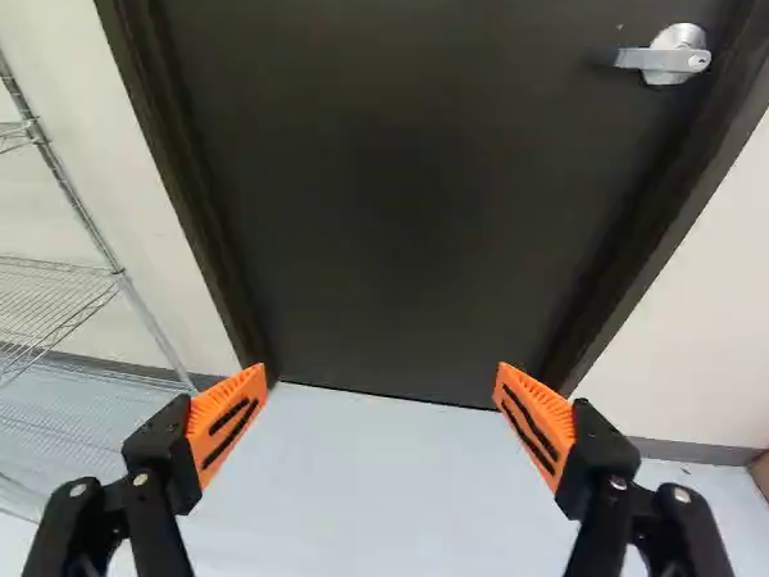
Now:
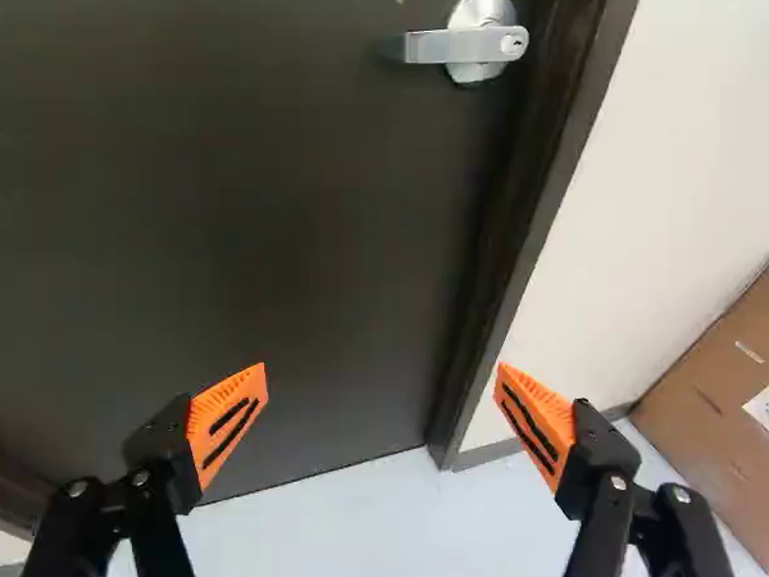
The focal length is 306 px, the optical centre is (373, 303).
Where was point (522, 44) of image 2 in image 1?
[705, 62]
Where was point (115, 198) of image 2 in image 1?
[387, 138]
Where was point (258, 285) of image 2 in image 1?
[442, 217]
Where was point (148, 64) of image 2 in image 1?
[441, 58]
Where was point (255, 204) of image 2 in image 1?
[466, 156]
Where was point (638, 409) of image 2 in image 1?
[763, 459]
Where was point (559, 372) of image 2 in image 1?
[680, 378]
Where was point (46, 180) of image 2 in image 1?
[355, 121]
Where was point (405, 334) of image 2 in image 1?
[536, 290]
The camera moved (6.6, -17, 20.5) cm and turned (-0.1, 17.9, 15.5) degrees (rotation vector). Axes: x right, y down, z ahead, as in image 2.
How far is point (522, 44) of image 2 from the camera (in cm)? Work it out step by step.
In image 1: (705, 62)
Lens distortion: too large to triangulate
Depth by eye ~ 29.5 cm
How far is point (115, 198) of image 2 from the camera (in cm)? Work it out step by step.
In image 1: (387, 138)
Lens distortion: small
Corrected for the turn = (387, 138) rotated by (0.1, -17.9, -15.5) degrees = (242, 143)
Shift in x = 242 - 115 = 127 px
Pixels from centre = 242 - 373 = -131 px
Depth = (focal length * move right - pixels from centre * move ahead) / shift = (306 * 6.6 - (-131) * 20.5) / 127 = (2019.6 - (-2685.5)) / 127 = 4705.1 / 127 = 37.0 cm
